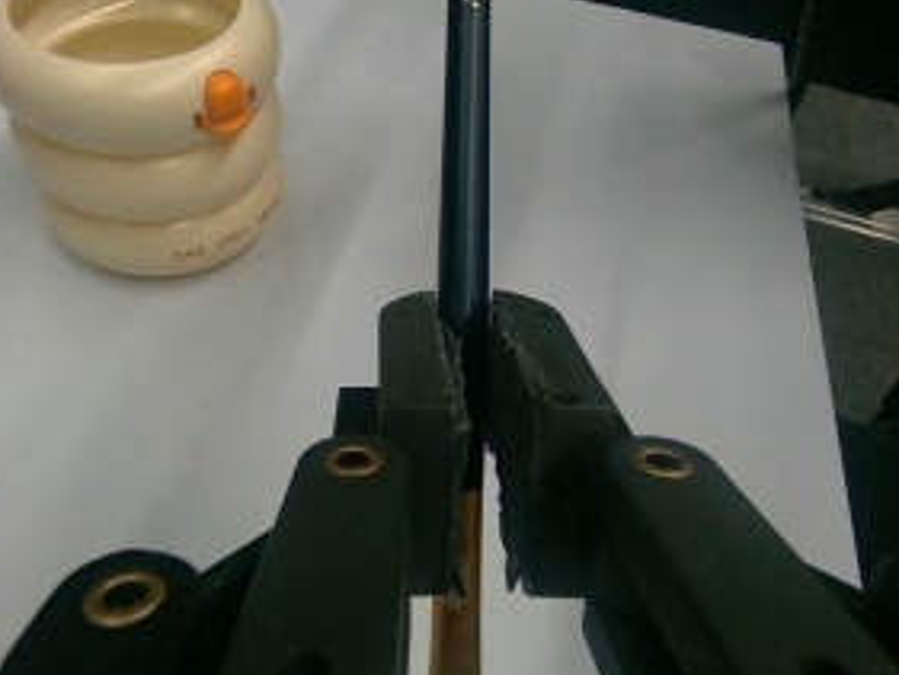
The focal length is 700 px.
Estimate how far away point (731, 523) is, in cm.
5.7
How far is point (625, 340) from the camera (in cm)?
30.2
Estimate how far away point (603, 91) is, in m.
0.408
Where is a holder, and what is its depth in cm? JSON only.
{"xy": [145, 116], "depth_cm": 22.4}
